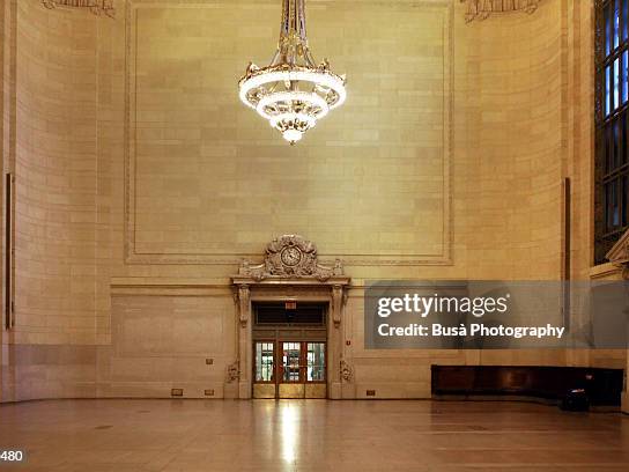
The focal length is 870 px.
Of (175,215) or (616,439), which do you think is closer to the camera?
(616,439)

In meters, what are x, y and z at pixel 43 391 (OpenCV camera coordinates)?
(-6.77, 3.88, 21.69)

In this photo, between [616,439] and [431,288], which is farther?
[431,288]

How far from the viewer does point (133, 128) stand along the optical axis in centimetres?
2291

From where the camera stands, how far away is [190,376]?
2251 cm

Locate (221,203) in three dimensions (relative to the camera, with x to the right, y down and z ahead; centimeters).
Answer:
(-245, -87, 2295)

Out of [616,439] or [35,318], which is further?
[35,318]

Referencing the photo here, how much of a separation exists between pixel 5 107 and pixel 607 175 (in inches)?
552

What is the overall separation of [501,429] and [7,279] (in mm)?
11870

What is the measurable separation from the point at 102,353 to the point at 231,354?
3.33m

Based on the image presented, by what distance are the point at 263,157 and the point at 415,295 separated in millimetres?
5419

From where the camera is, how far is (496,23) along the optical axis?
916 inches

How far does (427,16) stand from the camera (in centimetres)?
2349

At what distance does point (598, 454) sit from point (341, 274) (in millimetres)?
11510

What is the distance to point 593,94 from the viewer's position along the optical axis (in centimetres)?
2032

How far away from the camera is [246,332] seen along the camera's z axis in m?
22.5

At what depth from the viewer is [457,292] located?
906 inches

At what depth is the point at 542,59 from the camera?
22.4 meters

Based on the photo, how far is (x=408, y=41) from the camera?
76.9 feet

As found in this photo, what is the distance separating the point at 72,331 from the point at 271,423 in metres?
8.63

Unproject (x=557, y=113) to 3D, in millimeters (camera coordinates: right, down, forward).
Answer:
(5984, -3000, 21567)
